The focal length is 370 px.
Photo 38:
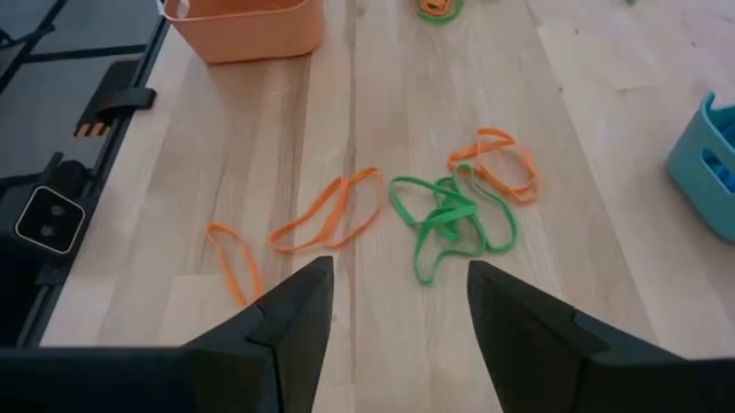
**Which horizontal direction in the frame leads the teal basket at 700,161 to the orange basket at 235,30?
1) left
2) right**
1) left

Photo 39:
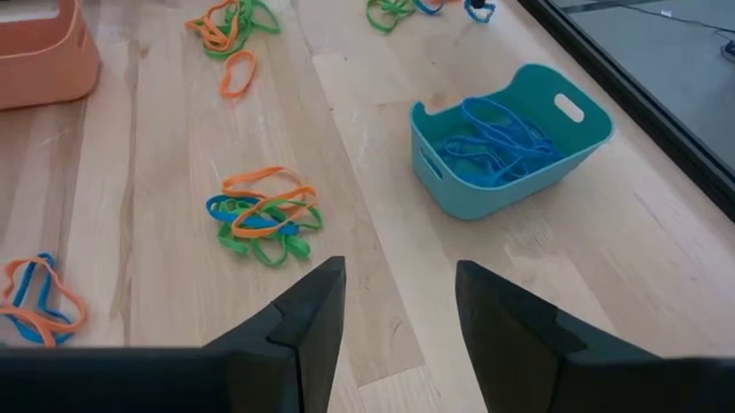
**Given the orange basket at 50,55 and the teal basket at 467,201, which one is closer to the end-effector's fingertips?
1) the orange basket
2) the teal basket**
2) the teal basket

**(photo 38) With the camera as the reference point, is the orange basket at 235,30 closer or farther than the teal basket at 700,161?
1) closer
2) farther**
2) farther

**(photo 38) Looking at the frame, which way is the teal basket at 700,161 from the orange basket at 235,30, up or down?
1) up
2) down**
2) down

